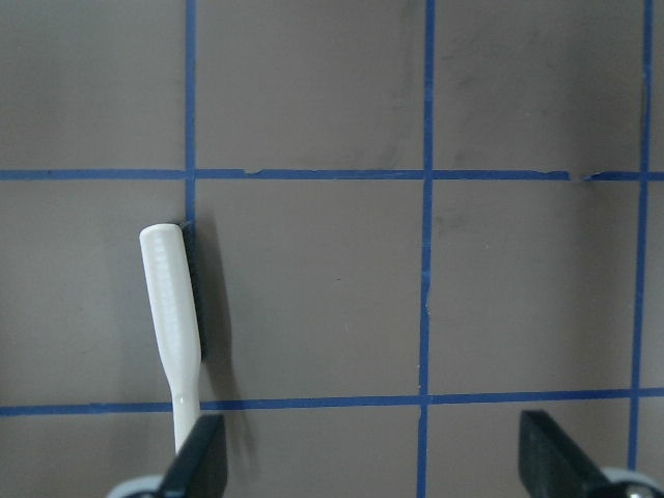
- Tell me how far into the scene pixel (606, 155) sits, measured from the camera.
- 512 mm.
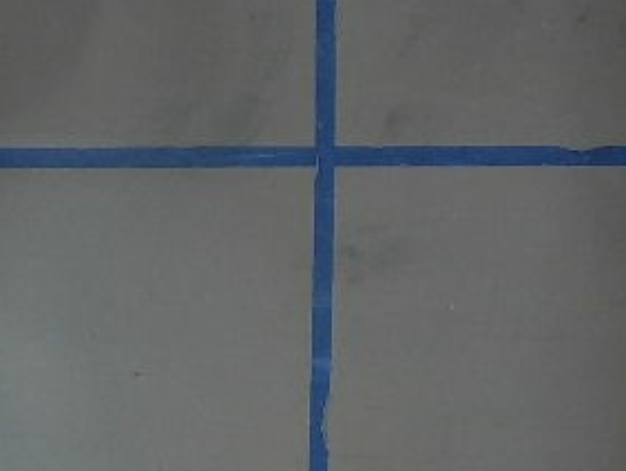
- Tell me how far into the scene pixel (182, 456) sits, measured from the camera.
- 513 mm.
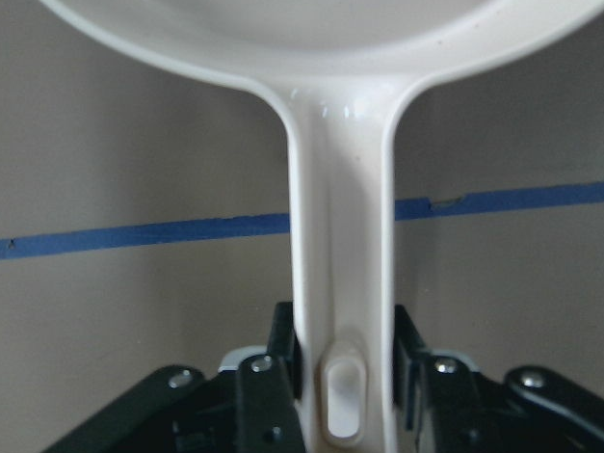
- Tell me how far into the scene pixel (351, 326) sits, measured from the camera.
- 142 mm.
